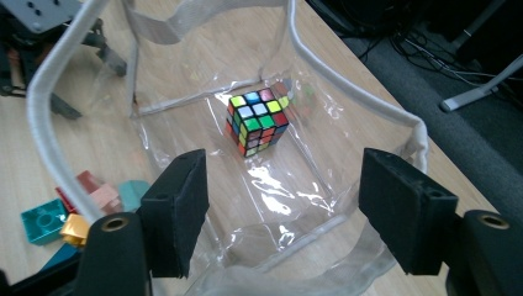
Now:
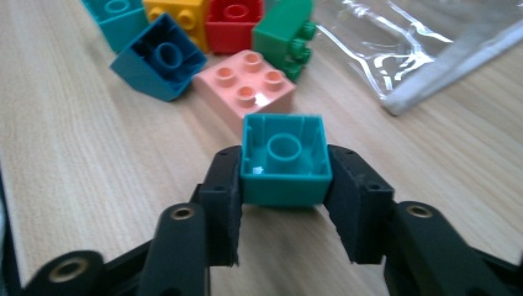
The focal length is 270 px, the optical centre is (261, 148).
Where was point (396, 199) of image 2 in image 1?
on the gripper
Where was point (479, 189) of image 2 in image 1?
out of view
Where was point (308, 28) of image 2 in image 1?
hidden
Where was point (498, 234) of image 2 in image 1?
out of view
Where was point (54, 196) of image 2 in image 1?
out of view
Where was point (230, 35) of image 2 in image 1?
hidden
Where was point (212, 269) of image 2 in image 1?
on the gripper
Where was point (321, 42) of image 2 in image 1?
hidden
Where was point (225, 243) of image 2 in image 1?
on the gripper
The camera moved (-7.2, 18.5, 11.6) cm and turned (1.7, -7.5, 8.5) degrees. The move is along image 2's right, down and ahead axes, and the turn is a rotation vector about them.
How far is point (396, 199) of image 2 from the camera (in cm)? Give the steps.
Match in image 1: it moves with the camera, so can't triangulate
Depth ≈ 11.8 cm
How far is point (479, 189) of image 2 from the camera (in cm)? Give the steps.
Match in image 1: out of view, so can't triangulate
Depth ≈ 12.1 cm
